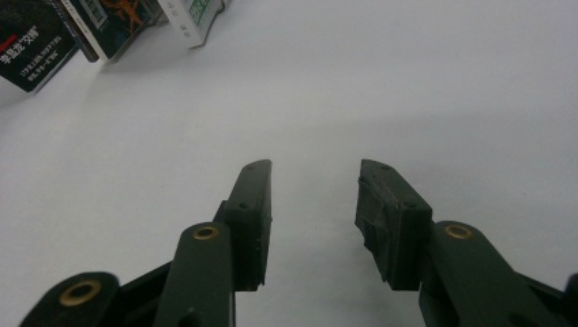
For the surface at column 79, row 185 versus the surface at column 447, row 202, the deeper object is the surface at column 79, row 185.
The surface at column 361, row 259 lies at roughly 119 millimetres from the camera.
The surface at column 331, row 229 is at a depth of 129 millimetres.
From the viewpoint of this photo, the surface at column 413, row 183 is 129 millimetres away.
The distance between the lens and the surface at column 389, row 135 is 146 millimetres.
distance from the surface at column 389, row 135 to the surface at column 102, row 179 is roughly 182 millimetres
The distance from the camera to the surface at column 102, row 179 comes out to 196 millimetres.
